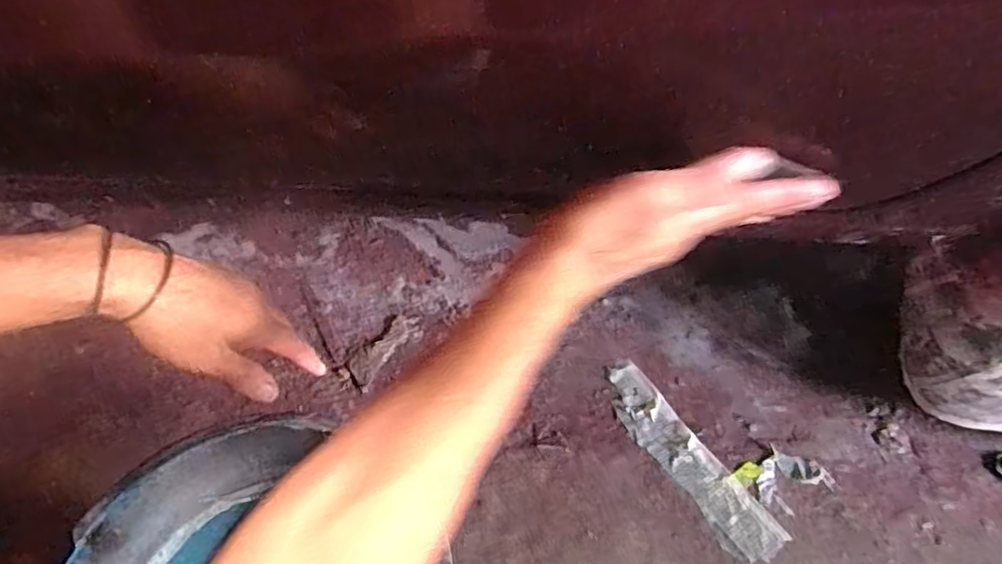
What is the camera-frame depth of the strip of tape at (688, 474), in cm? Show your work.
Edge pixels: (606, 374), (774, 558)
Physical size across the line of sight ≈ 27.8 cm
Apparent size = sqrt((774 - 606)^2 + (558 - 374)^2) = 249 px
Focal length ≈ 620 px
Depth = focal length * physical size / apparent size = 620 * 27.8 / 249 = 69.2 cm
